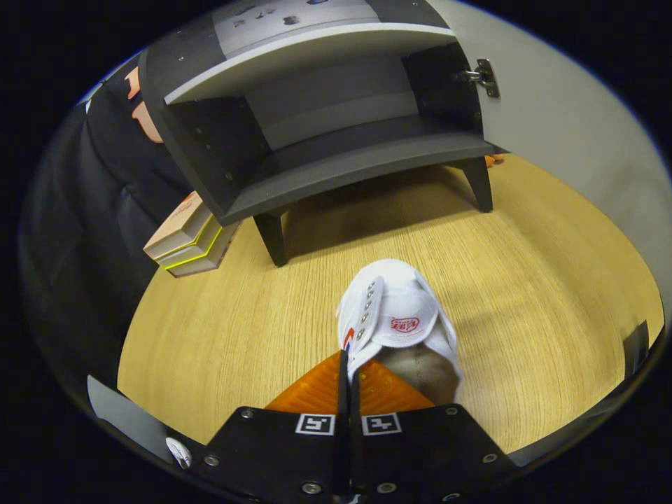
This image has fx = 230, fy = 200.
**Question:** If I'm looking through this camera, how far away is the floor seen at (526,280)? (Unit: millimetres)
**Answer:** 175 mm, roughly.

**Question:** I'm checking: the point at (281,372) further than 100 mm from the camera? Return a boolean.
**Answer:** True

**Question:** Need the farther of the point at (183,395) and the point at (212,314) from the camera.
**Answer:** I think the point at (212,314).

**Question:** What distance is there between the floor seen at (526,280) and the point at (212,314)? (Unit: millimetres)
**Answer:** About 433 mm apart.

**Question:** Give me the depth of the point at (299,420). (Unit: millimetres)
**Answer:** It's about 63 mm away.

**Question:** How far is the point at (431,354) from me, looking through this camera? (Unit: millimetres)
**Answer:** Estimated at 169 mm.

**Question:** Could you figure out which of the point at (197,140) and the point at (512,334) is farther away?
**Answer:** The point at (197,140) is the more distant one.

